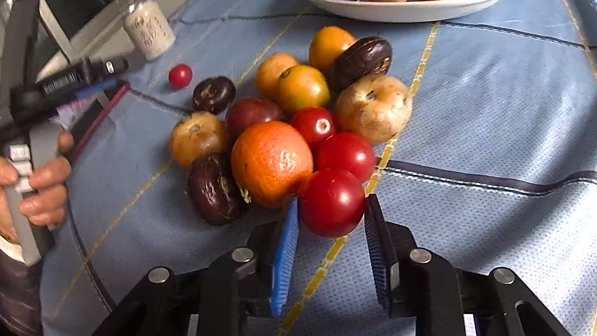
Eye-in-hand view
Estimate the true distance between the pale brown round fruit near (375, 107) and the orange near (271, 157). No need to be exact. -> 6 cm
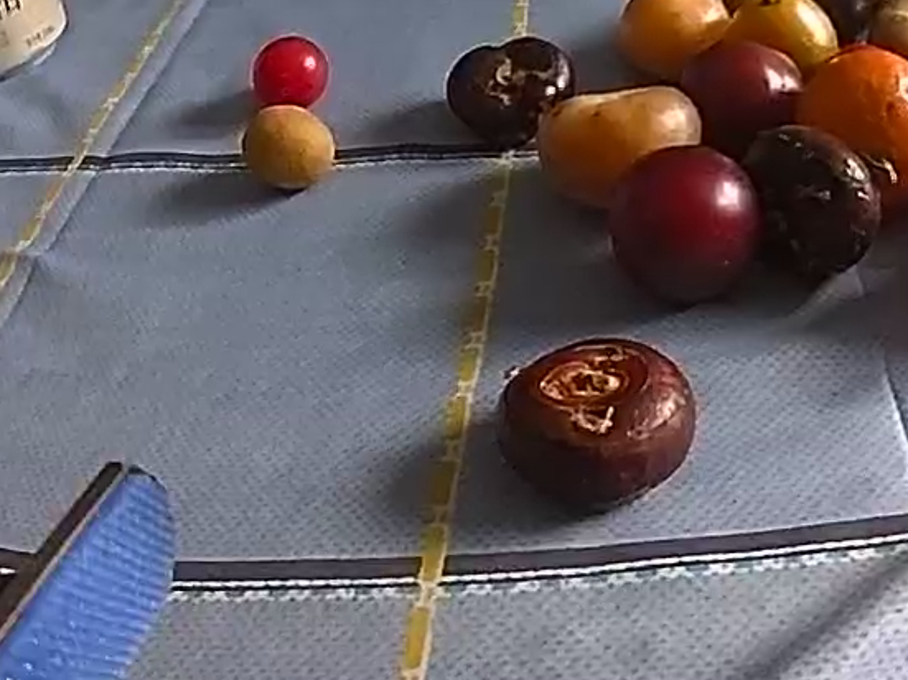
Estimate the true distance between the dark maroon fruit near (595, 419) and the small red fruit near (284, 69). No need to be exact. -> 20 cm
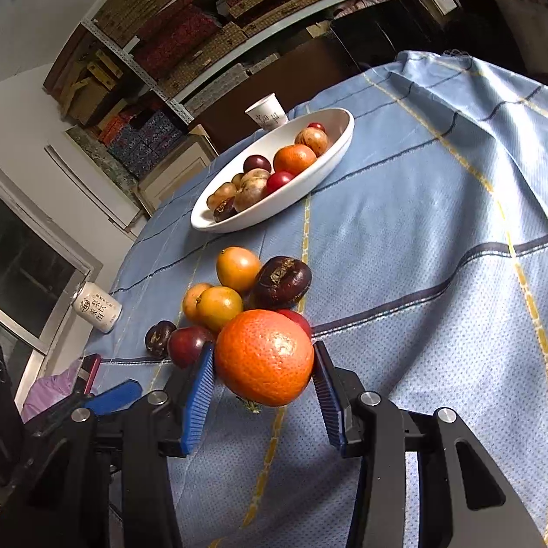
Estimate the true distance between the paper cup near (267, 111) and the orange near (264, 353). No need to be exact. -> 51 cm
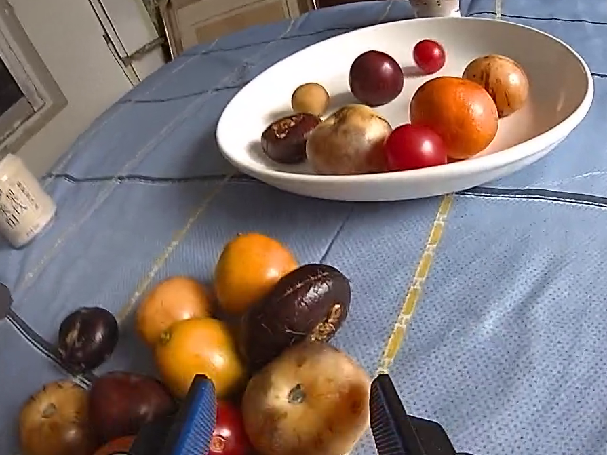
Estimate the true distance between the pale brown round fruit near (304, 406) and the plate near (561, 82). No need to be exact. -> 25 cm
